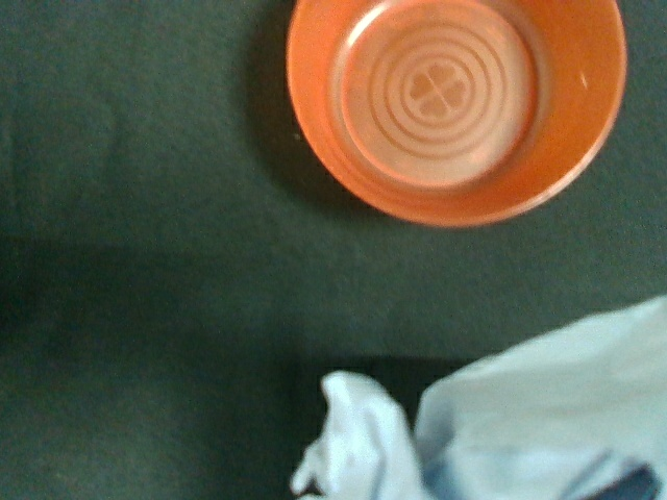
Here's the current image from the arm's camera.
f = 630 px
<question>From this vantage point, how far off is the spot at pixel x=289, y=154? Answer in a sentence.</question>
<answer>The distance from the camera to the spot at pixel x=289, y=154 is 27.4 centimeters.</answer>
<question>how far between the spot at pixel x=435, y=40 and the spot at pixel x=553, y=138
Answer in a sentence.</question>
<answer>The direct distance between the spot at pixel x=435, y=40 and the spot at pixel x=553, y=138 works out to 6.6 centimeters.</answer>
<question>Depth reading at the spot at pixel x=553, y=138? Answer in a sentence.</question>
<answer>The distance between the lens and the spot at pixel x=553, y=138 is 24.9 centimeters.</answer>
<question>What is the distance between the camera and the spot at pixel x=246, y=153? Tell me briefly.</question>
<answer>The depth of the spot at pixel x=246, y=153 is 27.4 centimeters.</answer>
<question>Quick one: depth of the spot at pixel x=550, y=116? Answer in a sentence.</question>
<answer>The spot at pixel x=550, y=116 is at a depth of 25.7 centimeters.</answer>
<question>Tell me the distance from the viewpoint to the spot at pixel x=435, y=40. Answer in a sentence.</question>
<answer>The photo places the spot at pixel x=435, y=40 at a depth of 27.0 centimeters.</answer>
